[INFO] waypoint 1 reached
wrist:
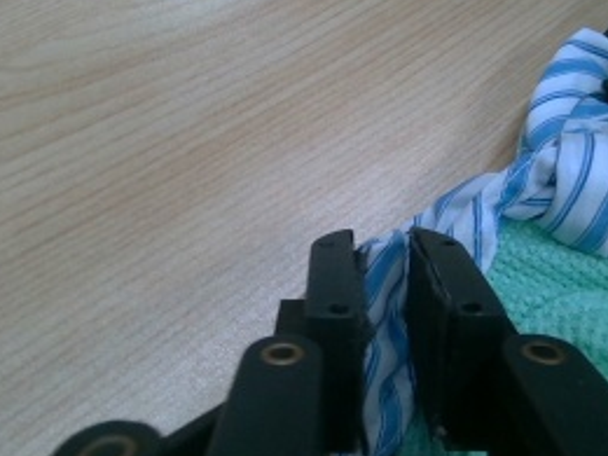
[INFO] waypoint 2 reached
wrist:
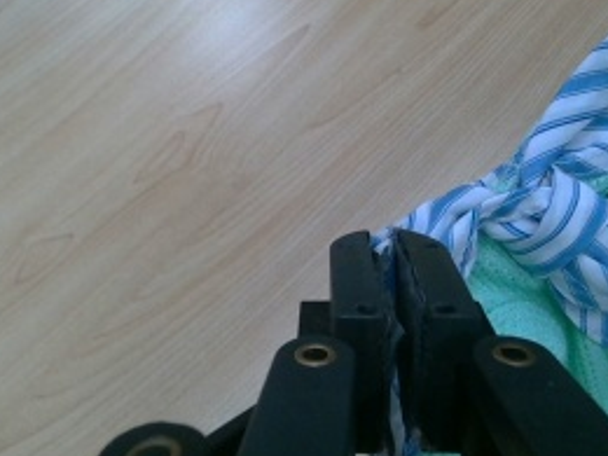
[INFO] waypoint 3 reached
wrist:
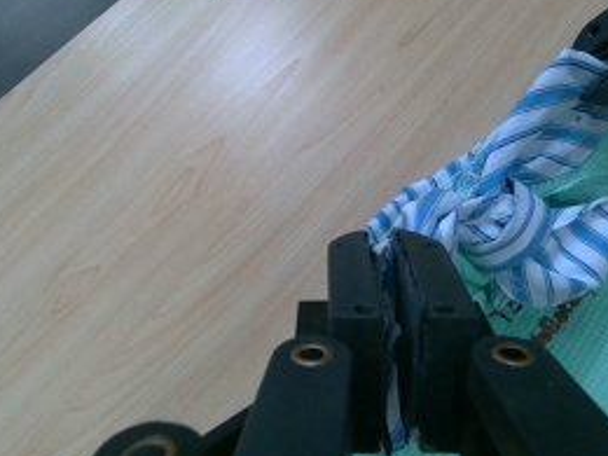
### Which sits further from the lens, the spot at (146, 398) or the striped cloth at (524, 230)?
The spot at (146, 398) is deeper.

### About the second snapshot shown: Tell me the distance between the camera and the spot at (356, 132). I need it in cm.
25.0 cm or so.

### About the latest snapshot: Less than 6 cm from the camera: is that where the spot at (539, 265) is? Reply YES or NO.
NO.

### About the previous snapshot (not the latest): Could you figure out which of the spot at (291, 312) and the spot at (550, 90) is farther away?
It would be the spot at (550, 90).

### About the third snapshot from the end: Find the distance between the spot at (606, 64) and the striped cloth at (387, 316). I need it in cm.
Just about 9.2 cm.

